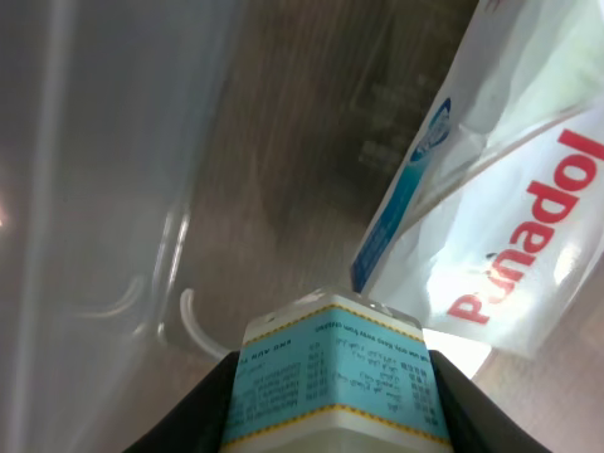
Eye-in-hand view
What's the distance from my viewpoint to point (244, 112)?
110 millimeters.

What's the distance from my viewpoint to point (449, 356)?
140 millimeters.

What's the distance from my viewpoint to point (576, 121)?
70 millimeters.

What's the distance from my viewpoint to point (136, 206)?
123 millimeters.

